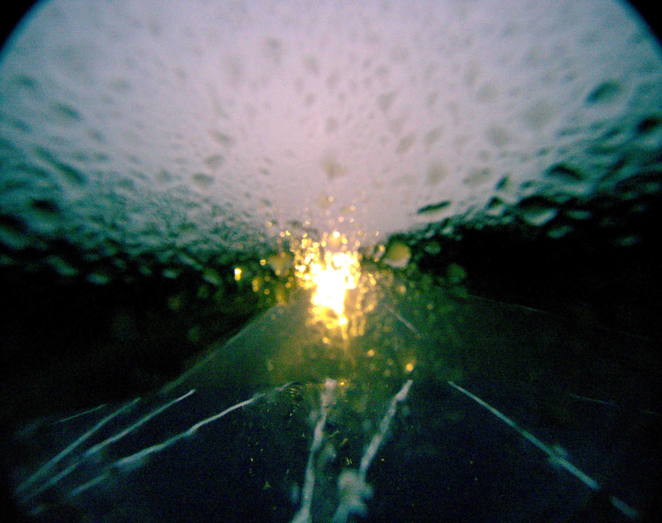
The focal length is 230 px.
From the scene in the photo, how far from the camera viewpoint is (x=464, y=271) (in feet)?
57.0

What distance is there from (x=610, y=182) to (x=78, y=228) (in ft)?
182

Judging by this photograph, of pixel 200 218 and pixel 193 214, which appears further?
pixel 200 218

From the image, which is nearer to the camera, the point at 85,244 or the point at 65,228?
the point at 65,228

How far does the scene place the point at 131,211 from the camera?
40879mm

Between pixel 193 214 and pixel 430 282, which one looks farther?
pixel 193 214

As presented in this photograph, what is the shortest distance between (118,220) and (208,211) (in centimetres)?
2226

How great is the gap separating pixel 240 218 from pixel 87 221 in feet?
100.0

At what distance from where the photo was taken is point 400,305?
8574mm

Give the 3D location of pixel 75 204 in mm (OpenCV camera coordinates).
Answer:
(-39861, -9236, 36047)

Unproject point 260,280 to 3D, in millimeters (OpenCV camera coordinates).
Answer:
(-6335, 1437, 20536)

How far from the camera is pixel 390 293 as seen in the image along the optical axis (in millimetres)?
11834

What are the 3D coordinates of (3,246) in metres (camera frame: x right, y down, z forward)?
(-40.59, -2.17, 28.67)

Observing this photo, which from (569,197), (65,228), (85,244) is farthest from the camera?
(85,244)

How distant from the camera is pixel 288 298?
11.3 meters

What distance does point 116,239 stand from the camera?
38.1m

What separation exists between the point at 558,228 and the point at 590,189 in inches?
80.1

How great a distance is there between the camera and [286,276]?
1060 inches

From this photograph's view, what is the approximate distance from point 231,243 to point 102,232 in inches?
1070

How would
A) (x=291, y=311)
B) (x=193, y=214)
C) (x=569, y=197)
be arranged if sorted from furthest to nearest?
(x=193, y=214) → (x=569, y=197) → (x=291, y=311)

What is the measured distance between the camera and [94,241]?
37.8 meters

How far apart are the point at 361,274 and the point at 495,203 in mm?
14639

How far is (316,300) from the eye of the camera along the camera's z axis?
401 inches
